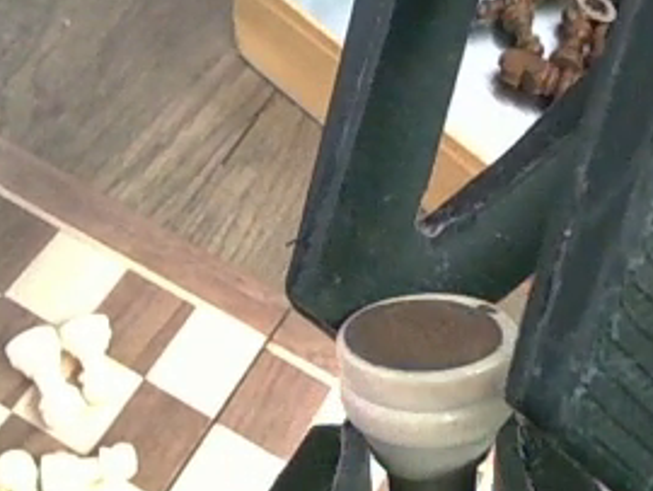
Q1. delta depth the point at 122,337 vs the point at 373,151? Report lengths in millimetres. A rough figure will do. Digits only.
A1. 255

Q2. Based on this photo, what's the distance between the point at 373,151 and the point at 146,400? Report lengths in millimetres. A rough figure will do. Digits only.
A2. 259

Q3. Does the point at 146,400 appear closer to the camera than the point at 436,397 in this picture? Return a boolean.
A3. False

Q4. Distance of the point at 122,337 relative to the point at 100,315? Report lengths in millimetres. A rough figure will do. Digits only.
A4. 15

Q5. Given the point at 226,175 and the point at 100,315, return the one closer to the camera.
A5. point at 100,315

